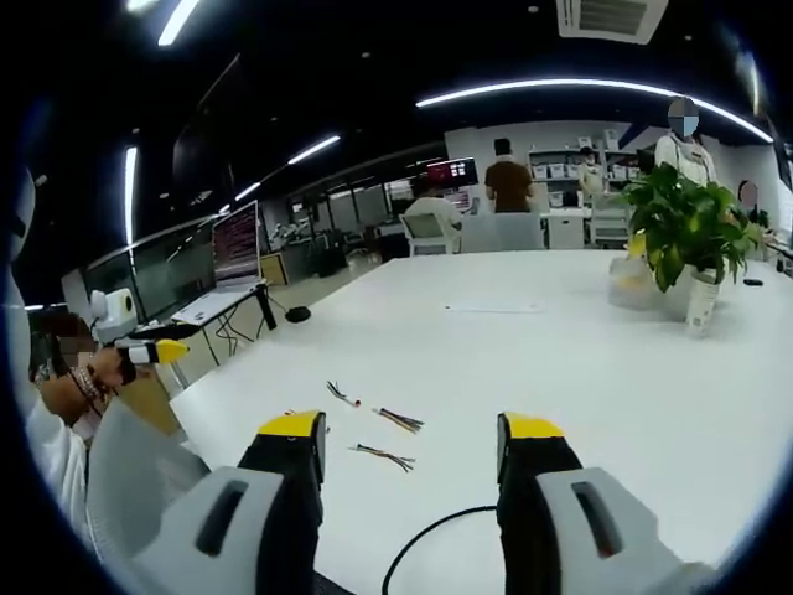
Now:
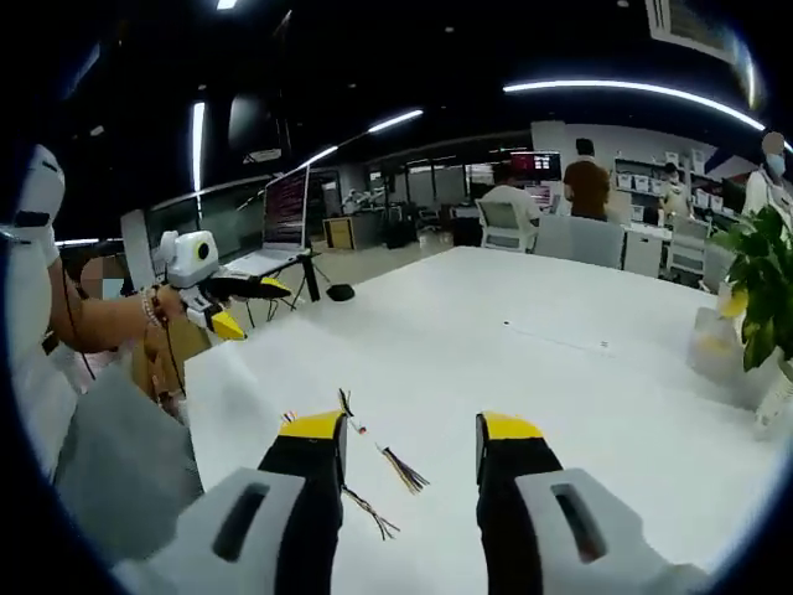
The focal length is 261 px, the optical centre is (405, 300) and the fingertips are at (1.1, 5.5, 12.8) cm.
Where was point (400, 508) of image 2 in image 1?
[408, 447]
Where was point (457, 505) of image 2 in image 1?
[455, 439]
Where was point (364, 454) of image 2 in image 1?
[363, 419]
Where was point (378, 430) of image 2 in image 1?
[371, 399]
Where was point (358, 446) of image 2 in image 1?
[357, 415]
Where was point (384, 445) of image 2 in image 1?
[379, 407]
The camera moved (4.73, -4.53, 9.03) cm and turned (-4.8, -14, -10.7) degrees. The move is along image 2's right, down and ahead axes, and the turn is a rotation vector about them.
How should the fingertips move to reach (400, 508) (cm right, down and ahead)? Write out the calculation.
Match in image 1: (408, 447)
Lens distortion: too large to triangulate
Estimated depth ~ 19.5 cm
Right of the camera ~ -0.5 cm
Down from the camera ~ 20.3 cm
From the fingertips = (right, down, depth) - fingertips = (-0.5, 20.3, 19.5) - (1.1, 5.5, 12.8) = (-1.6, 14.8, 6.7) cm
Between the fingers? no
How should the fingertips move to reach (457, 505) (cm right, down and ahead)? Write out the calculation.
Match in image 1: (455, 439)
Lens distortion: too large to triangulate
Estimated depth ~ 19.2 cm
Right of the camera ~ 5.1 cm
Down from the camera ~ 19.8 cm
From the fingertips = (right, down, depth) - fingertips = (5.1, 19.8, 19.2) - (1.1, 5.5, 12.8) = (4.0, 14.3, 6.4) cm
Between the fingers? no
